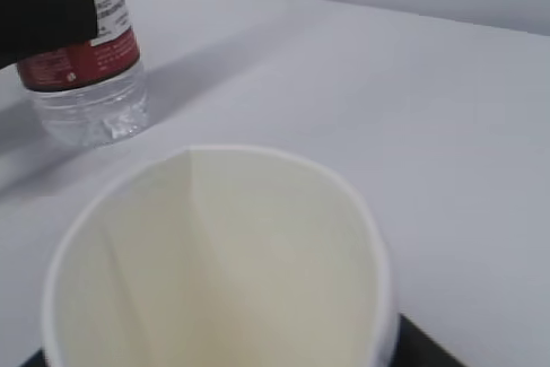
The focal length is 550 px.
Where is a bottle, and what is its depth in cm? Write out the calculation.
Position in the image: (88, 92)
Opposite edges: (22, 78), (136, 47)
Span in the image = √((136 − 22)² + (78 − 47)²) = 118 px
Real span ≈ 6.5 cm
Depth = focal length × real span ÷ span in the image = 550 × 6.5 ÷ 118 = 30.3 cm
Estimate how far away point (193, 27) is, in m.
0.47
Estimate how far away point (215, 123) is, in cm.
33.6
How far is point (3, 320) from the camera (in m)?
0.23
